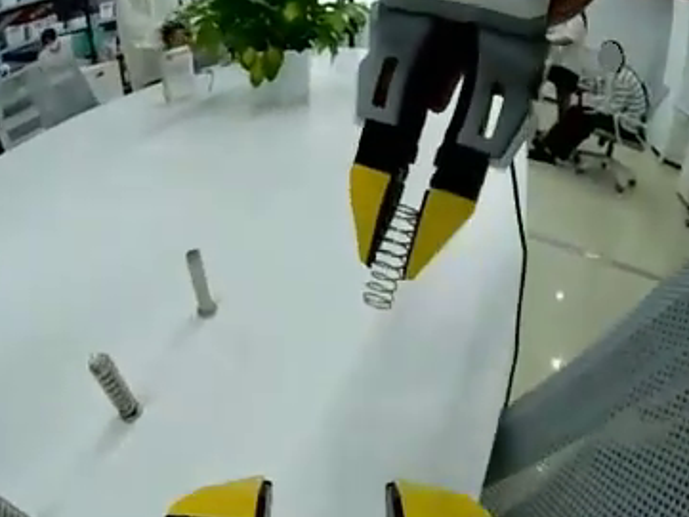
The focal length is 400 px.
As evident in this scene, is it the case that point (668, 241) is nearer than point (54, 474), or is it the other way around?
point (54, 474)

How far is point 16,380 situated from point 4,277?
18.4cm

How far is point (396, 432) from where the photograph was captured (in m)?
0.233

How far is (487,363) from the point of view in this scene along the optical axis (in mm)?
279

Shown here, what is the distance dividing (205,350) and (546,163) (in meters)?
3.327

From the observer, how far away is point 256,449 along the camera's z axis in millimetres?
220

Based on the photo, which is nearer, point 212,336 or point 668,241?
point 212,336

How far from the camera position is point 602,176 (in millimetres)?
2836

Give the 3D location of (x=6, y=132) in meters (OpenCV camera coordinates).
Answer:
(-2.310, -0.951, 1.973)

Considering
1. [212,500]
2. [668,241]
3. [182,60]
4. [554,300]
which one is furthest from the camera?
[668,241]

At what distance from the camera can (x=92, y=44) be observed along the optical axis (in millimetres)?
3092

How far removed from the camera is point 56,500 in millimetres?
170

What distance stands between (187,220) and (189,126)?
0.399 m

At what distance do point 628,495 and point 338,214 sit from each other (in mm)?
380

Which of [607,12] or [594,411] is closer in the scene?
[594,411]

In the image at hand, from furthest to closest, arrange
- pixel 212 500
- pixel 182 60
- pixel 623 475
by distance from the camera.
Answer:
pixel 182 60
pixel 623 475
pixel 212 500

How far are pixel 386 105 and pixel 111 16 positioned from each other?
5831mm

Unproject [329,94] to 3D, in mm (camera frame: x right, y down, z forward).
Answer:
(-35, -402, 931)

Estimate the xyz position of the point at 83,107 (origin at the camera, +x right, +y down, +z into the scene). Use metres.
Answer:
(-1.596, -0.979, 2.003)

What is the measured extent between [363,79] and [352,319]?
0.620 feet

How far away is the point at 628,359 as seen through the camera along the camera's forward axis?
0.167 metres

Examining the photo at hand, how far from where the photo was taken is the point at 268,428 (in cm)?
23.2

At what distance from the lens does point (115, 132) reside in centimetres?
76.3
